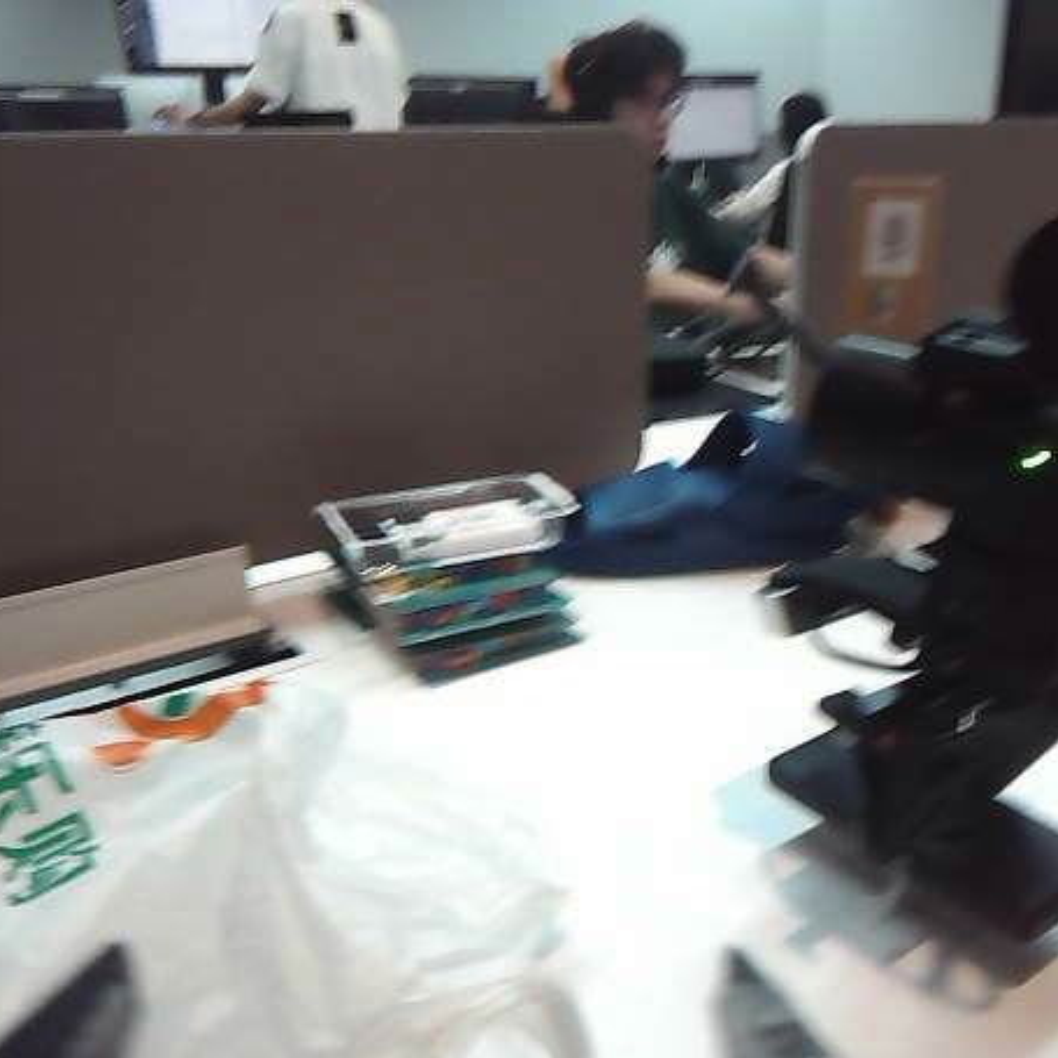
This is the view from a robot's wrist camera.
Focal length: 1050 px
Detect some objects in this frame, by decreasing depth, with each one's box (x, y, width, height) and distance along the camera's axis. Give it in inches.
1. computer monitor: [667, 74, 96, 89], 216.2 in
2. computer monitor: [405, 74, 134, 52], 158.1 in
3. dark blue cloth: [551, 412, 326, 162], 33.4 in
4. clear plastic box: [316, 472, 263, 107], 30.9 in
5. green object: [377, 563, 183, 51], 29.9 in
6. green object: [395, 591, 172, 58], 29.5 in

